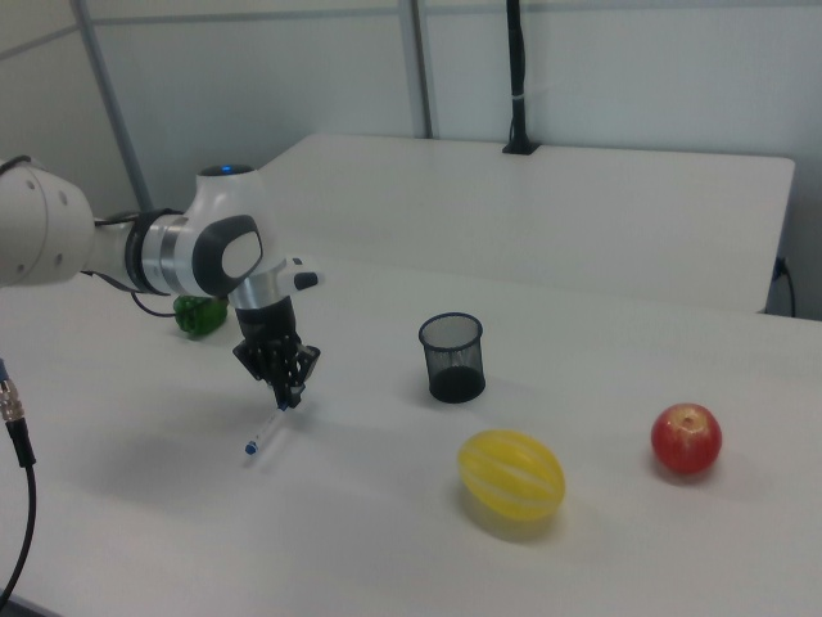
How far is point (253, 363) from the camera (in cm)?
110.4
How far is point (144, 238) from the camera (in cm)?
89.8
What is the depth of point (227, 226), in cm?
89.7
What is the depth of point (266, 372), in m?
1.085
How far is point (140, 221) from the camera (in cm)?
91.8
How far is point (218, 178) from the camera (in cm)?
92.1
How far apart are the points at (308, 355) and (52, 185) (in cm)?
44.5
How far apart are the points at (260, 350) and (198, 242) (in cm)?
23.6
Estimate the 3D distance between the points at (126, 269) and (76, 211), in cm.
22.2
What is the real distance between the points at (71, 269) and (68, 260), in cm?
1.4
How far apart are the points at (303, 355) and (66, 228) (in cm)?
42.7
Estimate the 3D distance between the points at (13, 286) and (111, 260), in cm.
22.0
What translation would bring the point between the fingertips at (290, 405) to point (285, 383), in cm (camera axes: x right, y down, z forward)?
-0.1, -3.5, -3.8
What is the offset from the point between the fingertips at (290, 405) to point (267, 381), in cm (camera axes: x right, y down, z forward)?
-2.9, -3.8, -2.5
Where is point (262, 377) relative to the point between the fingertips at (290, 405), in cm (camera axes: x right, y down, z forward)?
-3.7, -4.3, -2.1
